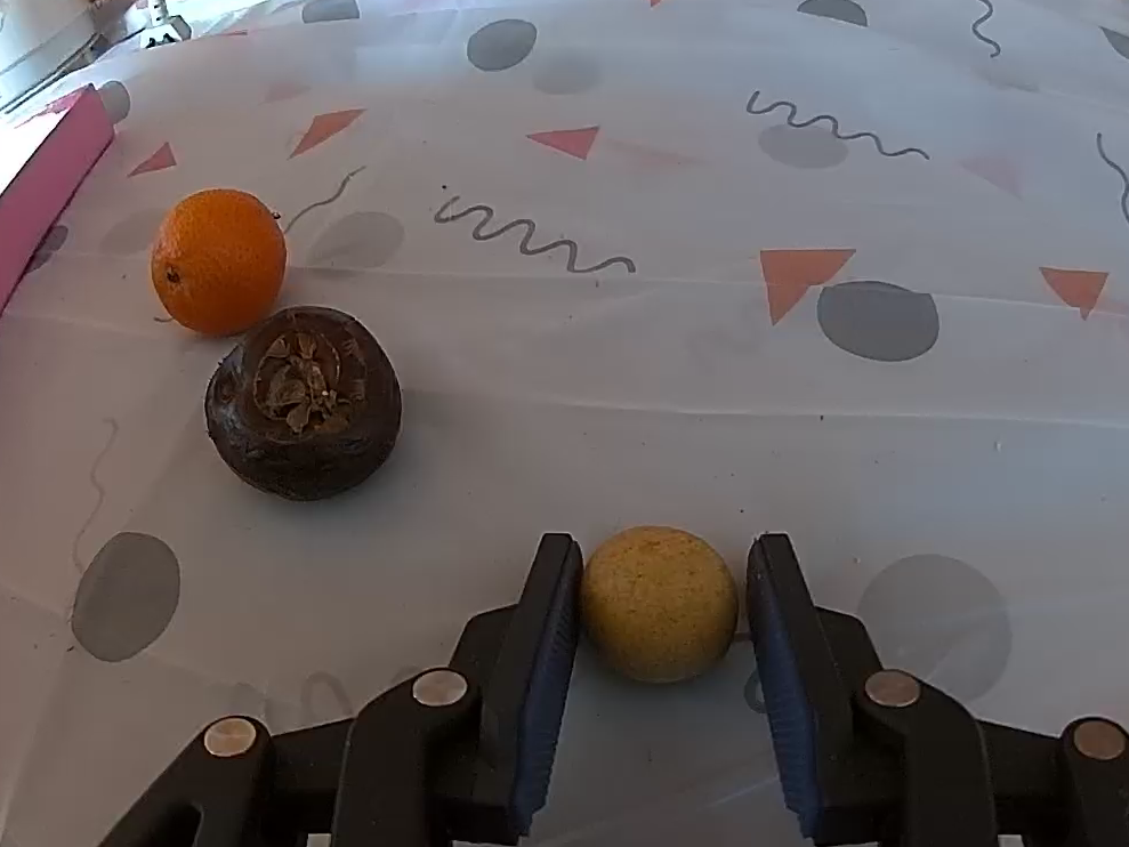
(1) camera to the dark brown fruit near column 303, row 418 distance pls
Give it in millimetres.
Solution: 122 mm
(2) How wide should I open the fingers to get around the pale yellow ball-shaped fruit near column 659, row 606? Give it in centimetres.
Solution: 2.4 cm
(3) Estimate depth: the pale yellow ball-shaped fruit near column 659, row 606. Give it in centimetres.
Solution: 10.0 cm
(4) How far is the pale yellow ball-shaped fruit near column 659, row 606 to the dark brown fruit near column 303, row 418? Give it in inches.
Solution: 3.0 in
